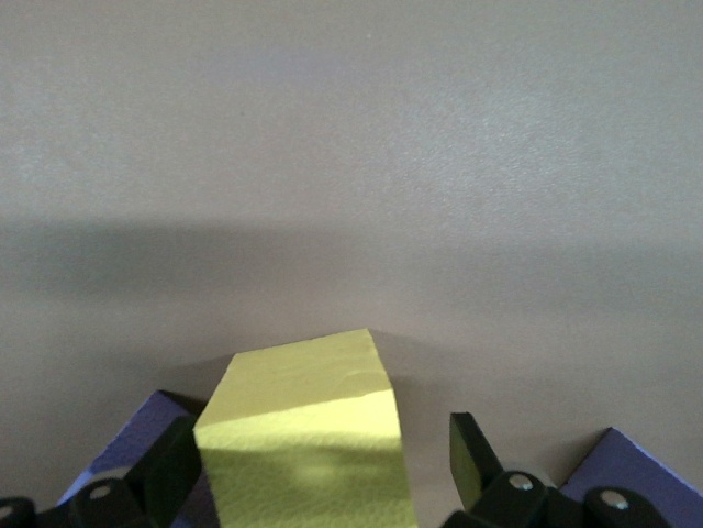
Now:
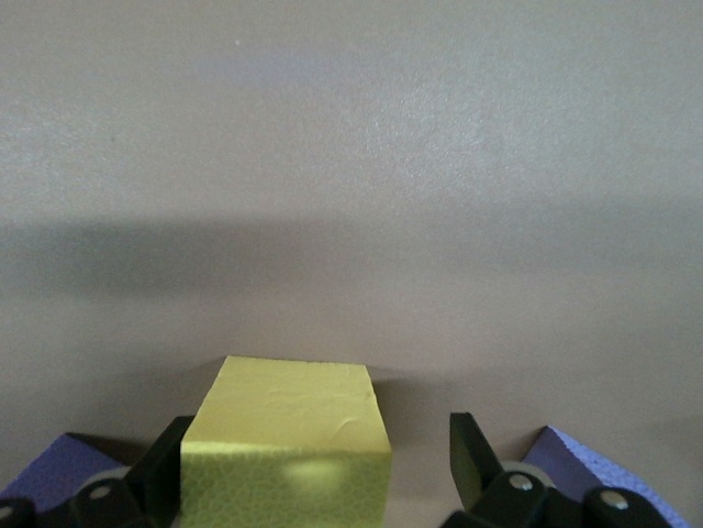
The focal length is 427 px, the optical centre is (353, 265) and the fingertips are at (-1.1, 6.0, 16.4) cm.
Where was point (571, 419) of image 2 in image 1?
[636, 423]
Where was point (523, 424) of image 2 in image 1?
[586, 423]
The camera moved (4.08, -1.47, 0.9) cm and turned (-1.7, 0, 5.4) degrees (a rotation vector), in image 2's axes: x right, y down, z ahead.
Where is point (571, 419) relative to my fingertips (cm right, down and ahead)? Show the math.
In image 1: (636, 423)
Lens distortion: small
Corrected for the turn = (636, 423) rotated by (1.7, 0, -5.4) degrees = (646, 382)
Shift in x = 646 − 571 = 75 px
Pixels from centre = 646 − 353 = 293 px
Depth = (focal length × move right − pixels from centre × move ahead) / shift = (427 × 4.08 − 293 × 0.9) / 75 = (1742.16 − 263.7) / 75 = 1478.46 / 75 = 19.7 cm
Right of the camera ≈ 10.2 cm
Down from the camera ≈ 7.2 cm
Offset = (right, down, depth) − fingertips = (10.2, 7.2, 19.7) − (-1.1, 6.0, 16.4) = (11.3, 1.2, 3.3) cm
Between the fingers? no
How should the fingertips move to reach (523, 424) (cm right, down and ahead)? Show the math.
In image 1: (586, 423)
Lens distortion: small
Corrected for the turn = (586, 423) rotated by (1.7, 0, -5.4) degrees = (597, 386)
Shift in x = 597 − 523 = 74 px
Pixels from centre = 597 − 353 = 244 px
Depth = (focal length × move right − pixels from centre × move ahead) / shift = (427 × 4.08 − 244 × 0.9) / 74 = (1742.16 − 219.6) / 74 = 1522.56 / 74 = 20.6 cm
Right of the camera = (x − centre x) × depth / focal length = (523 − 353) × 20.6 / 427 = 8.2 cm
Down from the camera = (y − centre y) × depth / focal length = (424 − 265) × 20.6 / 427 = 7.7 cm
Offset = (right, down, depth) − fingertips = (8.2, 7.7, 20.6) − (-1.1, 6.0, 16.4) = (9.3, 1.7, 4.2) cm
Between the fingers? no
